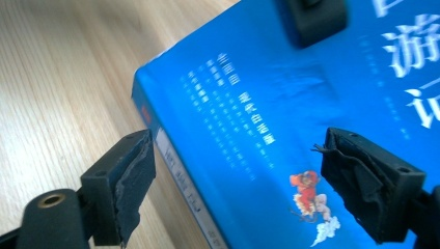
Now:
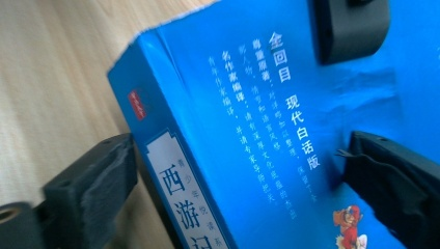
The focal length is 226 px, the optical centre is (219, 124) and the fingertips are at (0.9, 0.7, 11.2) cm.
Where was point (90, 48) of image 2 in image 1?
[126, 63]
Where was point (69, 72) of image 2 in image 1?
[111, 87]
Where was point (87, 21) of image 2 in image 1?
[122, 41]
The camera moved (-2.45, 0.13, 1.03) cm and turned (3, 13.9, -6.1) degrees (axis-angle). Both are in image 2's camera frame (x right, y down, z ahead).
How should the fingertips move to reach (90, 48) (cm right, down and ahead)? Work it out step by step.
In image 1: (126, 63)
Lens distortion: small
Without the rotation = (126, 63) rotated by (-3, -13.9, 6.1) degrees = (63, 54)
Disparity in x = 63 - 90 = -27 px
Pixels from centre = 63 - 219 = -156 px
Depth = (focal length * move right - pixels from centre * move ahead) / disparity = (226 * (-2.45) - (-156) * 1.03) / (-27) = (-553.7 - (-160.68)) / (-27) = -393.02 / (-27) = 14.6 cm
Right of the camera = (x - centre x) * depth / focal length = (90 - 219) * 14.6 / 226 = -8.3 cm
Down from the camera = (y - centre y) * depth / focal length = (48 - 124) * 14.6 / 226 = -4.9 cm
From the fingertips = (right, down, depth) - fingertips = (-8.3, -4.9, 14.6) - (0.9, 0.7, 11.2) = (-9.2, -5.6, 3.4) cm
Between the fingers? no
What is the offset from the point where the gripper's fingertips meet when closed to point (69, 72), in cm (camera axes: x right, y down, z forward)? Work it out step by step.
In image 1: (111, 87)
Lens distortion: small
Without the rotation = (111, 87) rotated by (-3, -13.9, 6.1) degrees = (40, 78)
Disparity in x = 40 - 69 = -29 px
Pixels from centre = 40 - 219 = -179 px
Depth = (focal length * move right - pixels from centre * move ahead) / disparity = (226 * (-2.45) - (-179) * 1.03) / (-29) = (-553.7 - (-184.37)) / (-29) = -369.33 / (-29) = 12.7 cm
Right of the camera = (x - centre x) * depth / focal length = (69 - 219) * 12.7 / 226 = -8.4 cm
Down from the camera = (y - centre y) * depth / focal length = (72 - 124) * 12.7 / 226 = -2.9 cm
From the fingertips = (right, down, depth) - fingertips = (-8.4, -2.9, 12.7) - (0.9, 0.7, 11.2) = (-9.3, -3.6, 1.5) cm
Between the fingers? no
